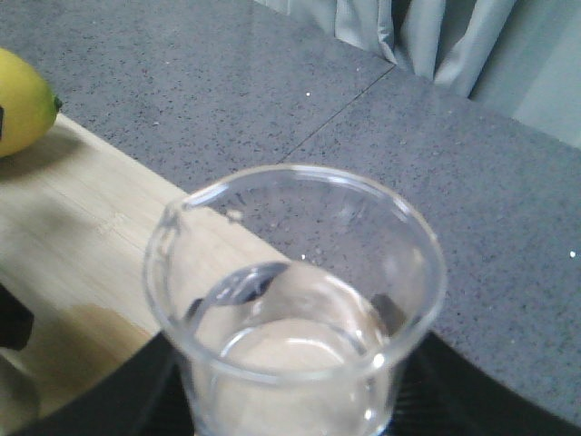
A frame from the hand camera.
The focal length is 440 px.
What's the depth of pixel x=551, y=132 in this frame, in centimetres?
about 46.6 cm

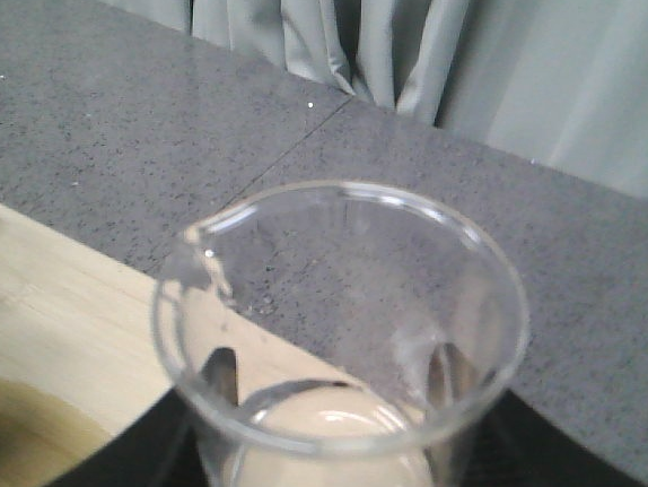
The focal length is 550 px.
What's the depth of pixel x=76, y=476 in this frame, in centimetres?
about 7.1 cm

